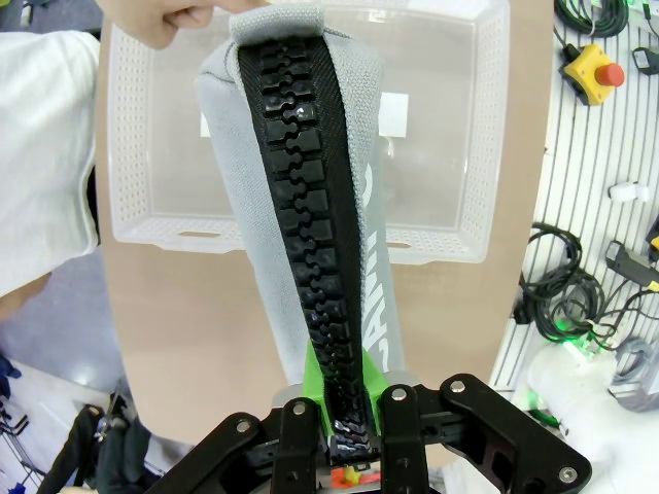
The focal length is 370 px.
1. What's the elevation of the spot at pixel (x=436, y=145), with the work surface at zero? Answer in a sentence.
It's 0.0in up.
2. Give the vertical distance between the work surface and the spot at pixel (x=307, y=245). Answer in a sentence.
It's 13.6in up.
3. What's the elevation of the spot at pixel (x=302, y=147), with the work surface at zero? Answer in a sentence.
Its height is 13.6in.
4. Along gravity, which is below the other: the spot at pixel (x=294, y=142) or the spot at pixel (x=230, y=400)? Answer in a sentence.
The spot at pixel (x=230, y=400) is lower.
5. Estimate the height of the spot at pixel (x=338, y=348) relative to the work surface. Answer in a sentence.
It's 13.6in up.
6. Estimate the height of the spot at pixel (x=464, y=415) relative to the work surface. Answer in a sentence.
Its height is 14.2in.
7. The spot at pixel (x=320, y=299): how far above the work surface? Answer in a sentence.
It's 13.6in up.
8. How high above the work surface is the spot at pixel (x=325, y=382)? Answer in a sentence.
It's 13.5in up.
